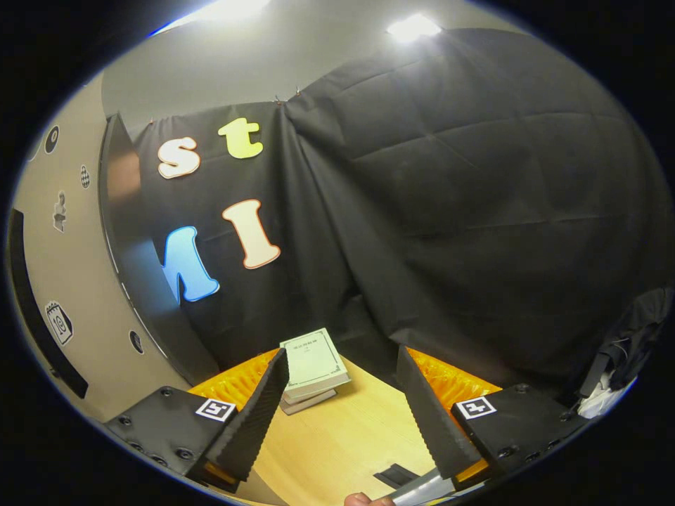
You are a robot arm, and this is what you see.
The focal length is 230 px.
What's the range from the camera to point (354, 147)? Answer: Estimated at 830 millimetres.
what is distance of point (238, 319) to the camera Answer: I'd say 797 millimetres.
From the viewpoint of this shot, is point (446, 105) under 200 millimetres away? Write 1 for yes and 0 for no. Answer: 0
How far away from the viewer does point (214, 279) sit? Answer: It's about 774 millimetres away.
